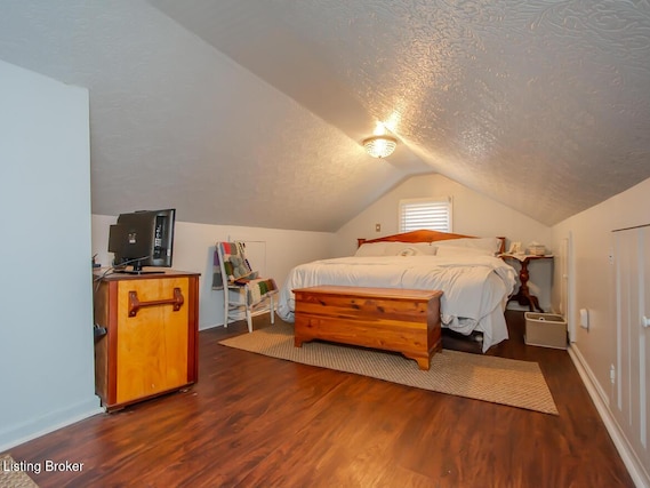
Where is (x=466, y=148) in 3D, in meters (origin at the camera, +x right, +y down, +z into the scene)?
(0.97, -0.66, 2.27)

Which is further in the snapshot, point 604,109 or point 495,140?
point 495,140

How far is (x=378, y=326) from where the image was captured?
2617 millimetres

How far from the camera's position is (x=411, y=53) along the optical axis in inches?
47.7

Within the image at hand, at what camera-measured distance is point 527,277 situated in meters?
4.38

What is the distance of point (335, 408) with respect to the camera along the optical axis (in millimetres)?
1899

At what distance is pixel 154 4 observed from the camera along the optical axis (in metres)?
1.65

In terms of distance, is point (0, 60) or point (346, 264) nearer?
point (0, 60)

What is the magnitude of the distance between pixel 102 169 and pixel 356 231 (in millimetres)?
4311

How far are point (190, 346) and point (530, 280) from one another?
454 centimetres

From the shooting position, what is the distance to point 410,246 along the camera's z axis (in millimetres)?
5019

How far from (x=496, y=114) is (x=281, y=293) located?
2709 millimetres

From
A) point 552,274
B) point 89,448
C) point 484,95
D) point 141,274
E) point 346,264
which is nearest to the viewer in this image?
point 484,95

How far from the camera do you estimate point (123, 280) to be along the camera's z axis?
1894mm

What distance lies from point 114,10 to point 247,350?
8.25ft

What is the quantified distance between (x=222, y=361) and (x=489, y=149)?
2.48 meters

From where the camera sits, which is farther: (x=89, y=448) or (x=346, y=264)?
(x=346, y=264)

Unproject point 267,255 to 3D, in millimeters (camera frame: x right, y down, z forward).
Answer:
(-812, 163, 4665)

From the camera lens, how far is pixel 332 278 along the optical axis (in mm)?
3389

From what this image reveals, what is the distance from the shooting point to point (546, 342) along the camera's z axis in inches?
118

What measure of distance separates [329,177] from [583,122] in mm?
3300

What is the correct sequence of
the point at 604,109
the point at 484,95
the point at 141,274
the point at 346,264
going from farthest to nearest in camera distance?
the point at 346,264
the point at 141,274
the point at 484,95
the point at 604,109

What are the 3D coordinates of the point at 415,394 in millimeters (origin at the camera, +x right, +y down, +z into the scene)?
(568, 948, 2071)
